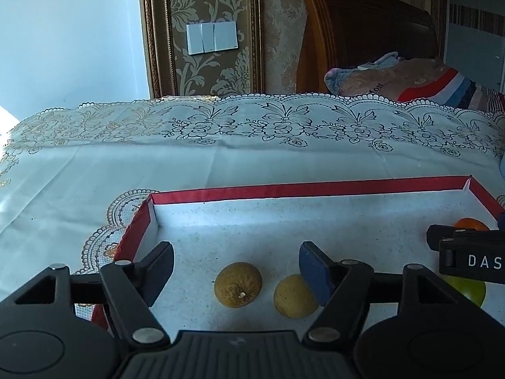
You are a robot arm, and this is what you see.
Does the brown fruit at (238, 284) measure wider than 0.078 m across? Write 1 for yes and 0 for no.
0
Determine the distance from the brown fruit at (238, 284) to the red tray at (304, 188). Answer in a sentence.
I'd say 0.105 m.
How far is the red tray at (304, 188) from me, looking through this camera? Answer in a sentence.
It's 0.244 m away.
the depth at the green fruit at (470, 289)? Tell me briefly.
0.138 m or so.
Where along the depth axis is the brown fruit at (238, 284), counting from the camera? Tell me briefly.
0.174 m.
